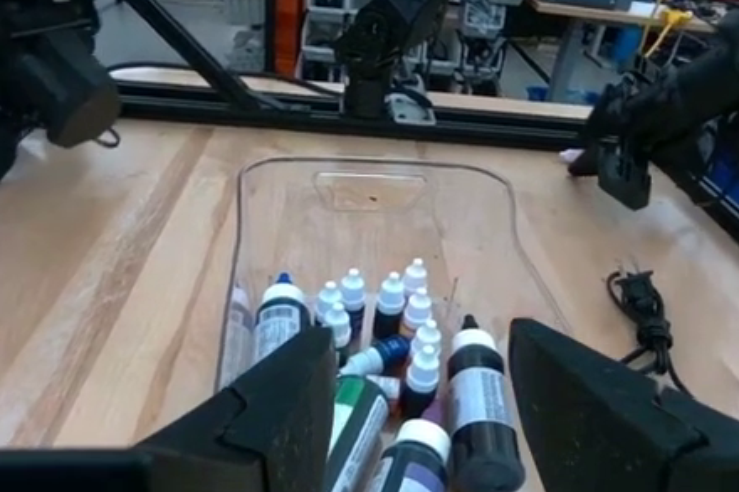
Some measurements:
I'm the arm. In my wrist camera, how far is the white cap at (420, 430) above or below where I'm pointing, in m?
0.118 m down
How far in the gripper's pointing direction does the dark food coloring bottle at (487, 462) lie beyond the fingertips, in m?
Roughly 0.102 m
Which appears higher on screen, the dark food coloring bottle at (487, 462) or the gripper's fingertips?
The gripper's fingertips
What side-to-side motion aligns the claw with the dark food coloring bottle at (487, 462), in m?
0.043 m right
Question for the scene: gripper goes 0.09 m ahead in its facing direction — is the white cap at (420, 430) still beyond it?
Yes
